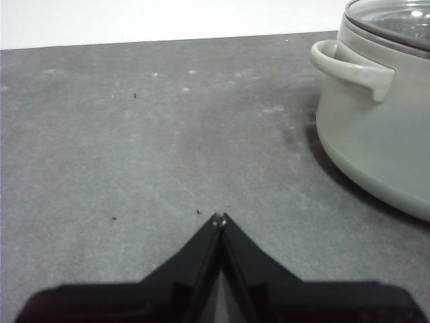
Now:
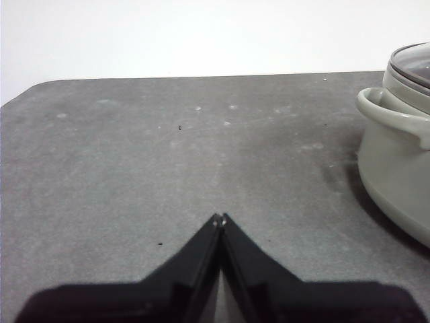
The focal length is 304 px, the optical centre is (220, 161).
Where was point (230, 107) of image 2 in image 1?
[189, 72]
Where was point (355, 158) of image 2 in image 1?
[314, 118]
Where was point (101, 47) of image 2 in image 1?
[43, 11]
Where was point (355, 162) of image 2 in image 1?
[314, 122]
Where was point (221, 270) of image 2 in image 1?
on the gripper
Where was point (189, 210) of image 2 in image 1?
[145, 181]
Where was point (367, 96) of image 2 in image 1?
[320, 49]
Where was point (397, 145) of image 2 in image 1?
[351, 100]
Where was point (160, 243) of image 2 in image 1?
[114, 218]
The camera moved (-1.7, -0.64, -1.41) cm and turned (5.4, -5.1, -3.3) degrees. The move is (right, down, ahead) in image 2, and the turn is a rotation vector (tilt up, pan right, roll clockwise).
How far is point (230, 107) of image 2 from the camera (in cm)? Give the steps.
In image 1: (189, 72)
Lens distortion: small
Corrected for the turn = (189, 72) rotated by (-5.4, 5.1, 3.3) degrees = (221, 102)
Shift in x = 221 - 230 = -9 px, too small to triangulate
Depth: about 56.7 cm
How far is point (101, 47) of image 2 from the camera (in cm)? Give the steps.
In image 1: (43, 11)
Lens distortion: small
Corrected for the turn = (43, 11) rotated by (-5.4, 5.1, 3.3) degrees = (91, 42)
Shift in x = 91 - 101 = -10 px
Pixels from centre = 91 - 220 = -129 px
Depth = (focal length * move right - pixels from centre * move ahead) / shift = (304 * (-1.7) - (-129) * (-1.41)) / (-10) = (-516.8 - 181.89) / (-10) = -698.69 / (-10) = 69.9 cm
